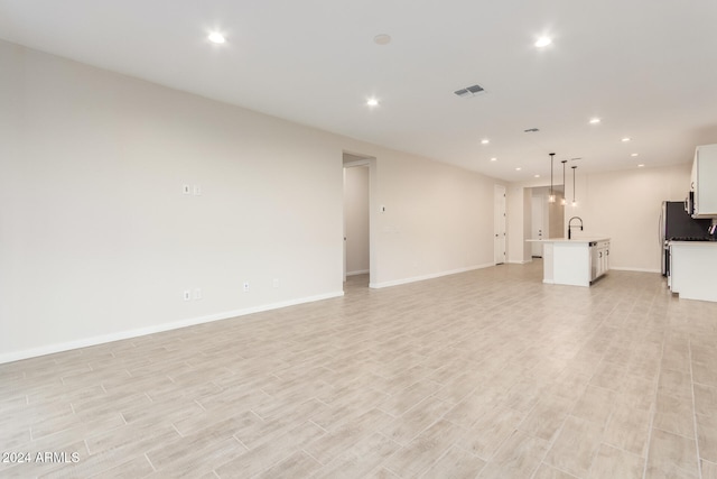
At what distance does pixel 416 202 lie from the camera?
296 inches

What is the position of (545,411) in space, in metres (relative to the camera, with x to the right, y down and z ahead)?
(1.19, 1.09, 2.15)

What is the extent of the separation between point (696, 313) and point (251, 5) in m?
6.30

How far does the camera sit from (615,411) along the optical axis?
7.02ft

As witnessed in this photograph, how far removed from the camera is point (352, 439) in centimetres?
188

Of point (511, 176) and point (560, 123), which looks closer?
point (560, 123)

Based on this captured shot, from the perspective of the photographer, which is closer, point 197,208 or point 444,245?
point 197,208

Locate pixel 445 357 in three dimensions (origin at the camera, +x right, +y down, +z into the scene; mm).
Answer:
(786, 1065, 3055)

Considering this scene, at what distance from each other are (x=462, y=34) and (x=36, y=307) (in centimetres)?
450

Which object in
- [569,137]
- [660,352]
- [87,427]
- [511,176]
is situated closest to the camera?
[87,427]

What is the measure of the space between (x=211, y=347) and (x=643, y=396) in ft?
11.8

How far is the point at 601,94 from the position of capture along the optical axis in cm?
404

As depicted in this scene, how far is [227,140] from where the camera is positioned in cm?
440

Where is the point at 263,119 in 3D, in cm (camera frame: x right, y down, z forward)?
(-134, -169, 476)

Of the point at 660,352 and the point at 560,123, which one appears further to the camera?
the point at 560,123

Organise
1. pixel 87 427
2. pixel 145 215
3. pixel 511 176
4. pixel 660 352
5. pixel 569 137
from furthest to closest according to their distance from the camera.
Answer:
pixel 511 176 > pixel 569 137 > pixel 145 215 > pixel 660 352 > pixel 87 427

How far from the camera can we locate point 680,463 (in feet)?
5.47

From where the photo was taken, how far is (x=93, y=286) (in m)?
3.40

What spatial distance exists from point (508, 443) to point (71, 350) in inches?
152

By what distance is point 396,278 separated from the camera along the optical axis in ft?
23.1

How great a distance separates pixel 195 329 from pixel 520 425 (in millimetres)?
3457

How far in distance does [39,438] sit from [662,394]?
3968 millimetres

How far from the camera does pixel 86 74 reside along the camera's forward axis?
3359 millimetres
